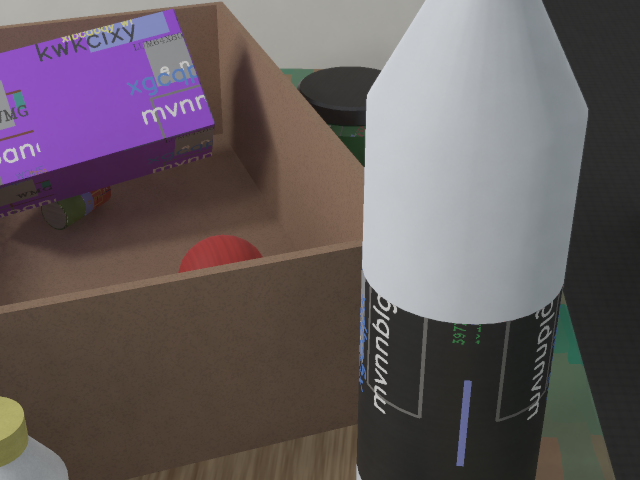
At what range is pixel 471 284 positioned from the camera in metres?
0.42

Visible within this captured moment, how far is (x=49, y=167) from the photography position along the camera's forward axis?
2.338ft

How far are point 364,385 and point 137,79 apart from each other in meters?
0.35

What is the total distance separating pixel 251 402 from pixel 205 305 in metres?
0.07

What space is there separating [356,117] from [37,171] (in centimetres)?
22.0

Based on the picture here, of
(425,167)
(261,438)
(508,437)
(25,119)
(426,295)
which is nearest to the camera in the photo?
(425,167)

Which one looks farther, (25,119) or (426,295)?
(25,119)

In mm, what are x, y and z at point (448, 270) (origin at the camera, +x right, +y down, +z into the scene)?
(50, 12, 414)

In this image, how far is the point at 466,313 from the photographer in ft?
1.39

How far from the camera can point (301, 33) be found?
1.05 meters

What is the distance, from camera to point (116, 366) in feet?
1.73

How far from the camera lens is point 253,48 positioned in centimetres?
78.3

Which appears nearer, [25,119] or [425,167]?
[425,167]

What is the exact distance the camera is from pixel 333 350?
0.57m

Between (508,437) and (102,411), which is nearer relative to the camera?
(508,437)

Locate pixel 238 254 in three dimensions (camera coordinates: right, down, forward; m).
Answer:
(-0.050, 0.009, 0.647)

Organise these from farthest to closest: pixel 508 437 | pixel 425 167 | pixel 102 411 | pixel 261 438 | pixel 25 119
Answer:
pixel 25 119, pixel 261 438, pixel 102 411, pixel 508 437, pixel 425 167

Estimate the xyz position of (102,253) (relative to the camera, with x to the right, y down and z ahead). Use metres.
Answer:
(-0.156, 0.010, 0.758)

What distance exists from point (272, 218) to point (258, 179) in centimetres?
4.9

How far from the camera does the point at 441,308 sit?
424mm

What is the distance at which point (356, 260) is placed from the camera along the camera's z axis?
0.55m

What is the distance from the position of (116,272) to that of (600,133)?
2340 mm

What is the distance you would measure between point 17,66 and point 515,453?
0.45 m
